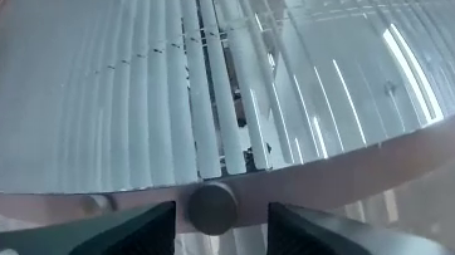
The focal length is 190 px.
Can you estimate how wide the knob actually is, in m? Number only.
0.030
